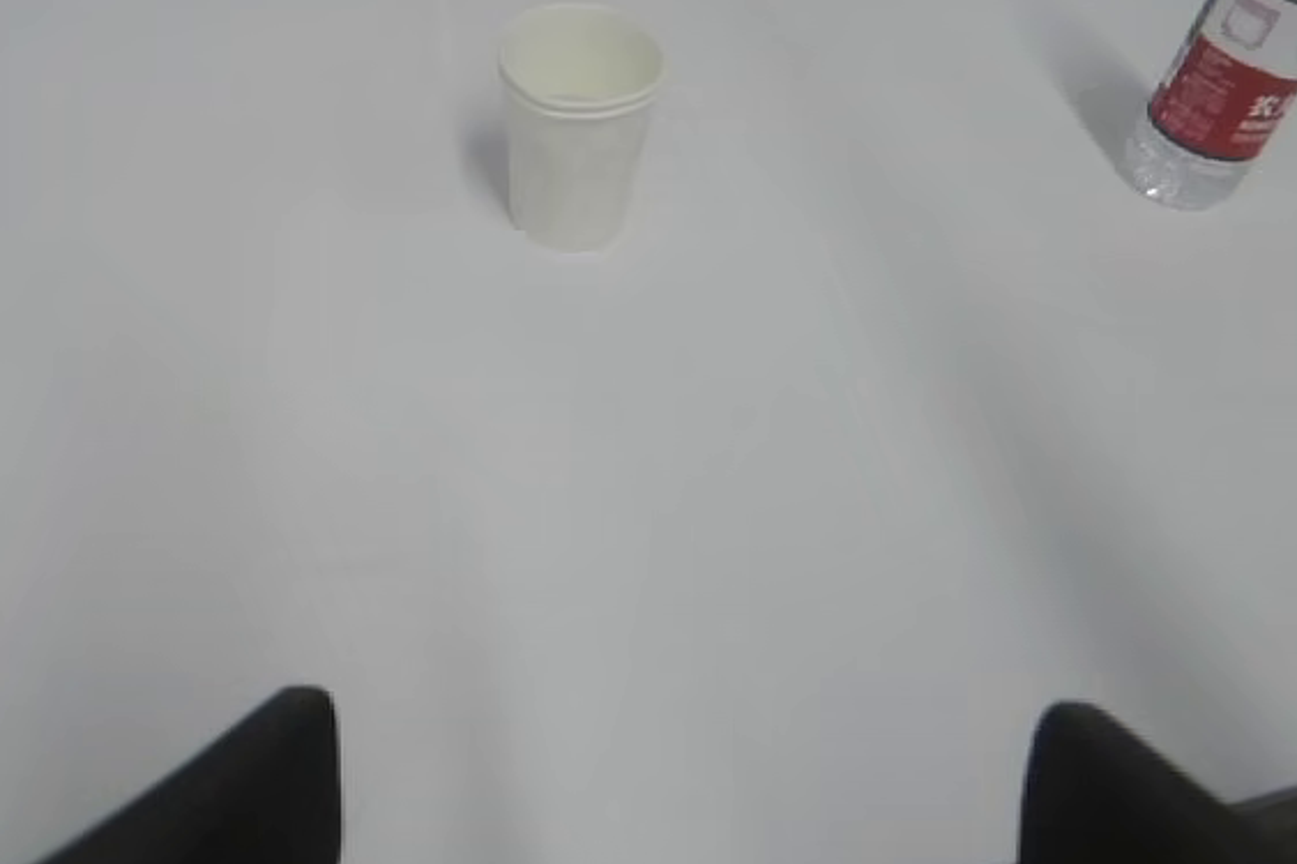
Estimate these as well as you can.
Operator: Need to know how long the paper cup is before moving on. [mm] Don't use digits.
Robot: One hundred one millimetres.
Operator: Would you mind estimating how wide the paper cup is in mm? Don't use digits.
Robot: Fifty-seven millimetres.
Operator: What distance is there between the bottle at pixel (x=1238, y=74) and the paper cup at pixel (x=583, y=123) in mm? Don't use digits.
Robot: Three hundred three millimetres.
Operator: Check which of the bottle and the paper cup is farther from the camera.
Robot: The bottle.
